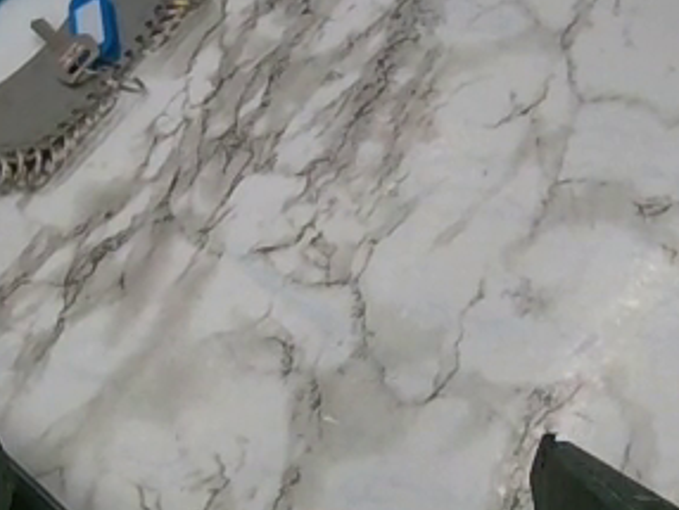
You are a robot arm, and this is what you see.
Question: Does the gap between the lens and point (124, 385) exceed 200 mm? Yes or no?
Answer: Yes

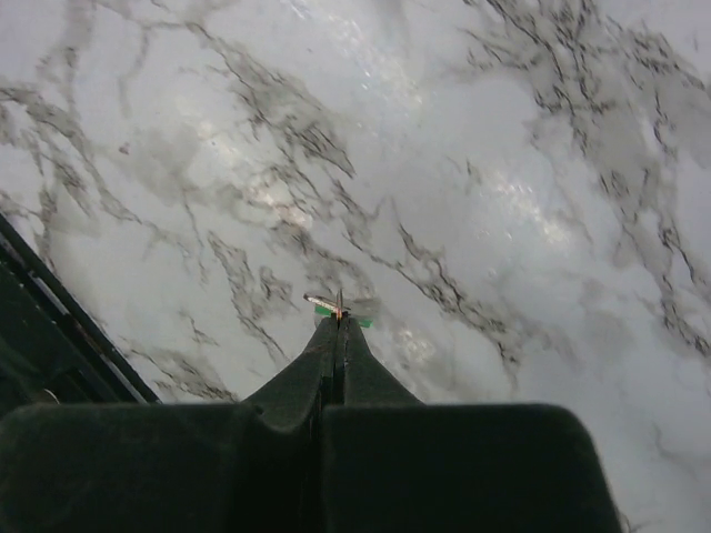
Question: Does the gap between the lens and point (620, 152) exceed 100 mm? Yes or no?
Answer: Yes

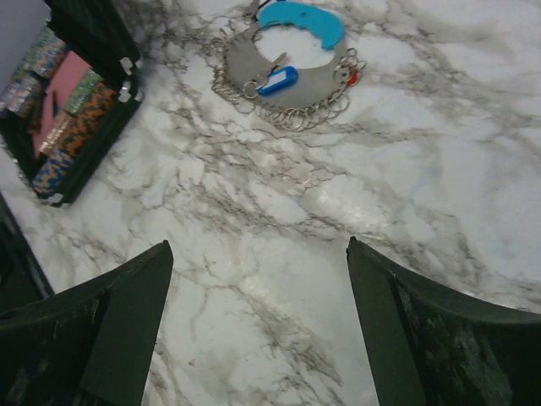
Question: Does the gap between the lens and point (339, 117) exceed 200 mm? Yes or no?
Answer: Yes

